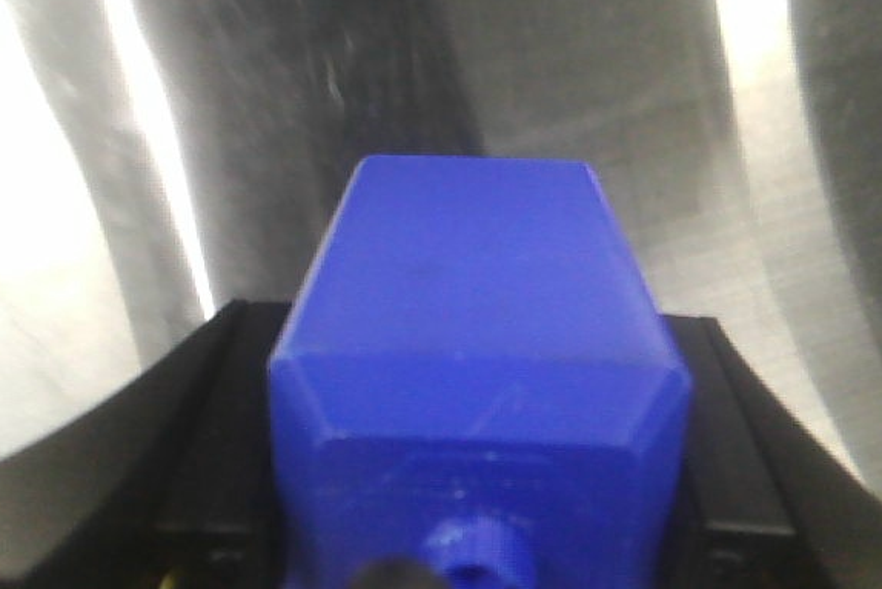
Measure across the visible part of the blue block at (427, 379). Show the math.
Real size ~ 4.1 cm
Edges: (271, 379), (689, 379)
Size in the image = 689 - 271 = 418 px
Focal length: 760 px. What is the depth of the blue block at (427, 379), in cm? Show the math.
Depth = focal length * real size / size in the image = 760 * 4.1 / 418 = 7.5 cm
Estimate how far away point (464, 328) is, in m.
0.081
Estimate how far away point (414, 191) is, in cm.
12.2
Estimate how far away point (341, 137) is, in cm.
28.8
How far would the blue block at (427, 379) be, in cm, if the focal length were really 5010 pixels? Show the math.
Depth = focal length * real size / size in the image = 5010 * 4.1 / 418 = 49.1 cm
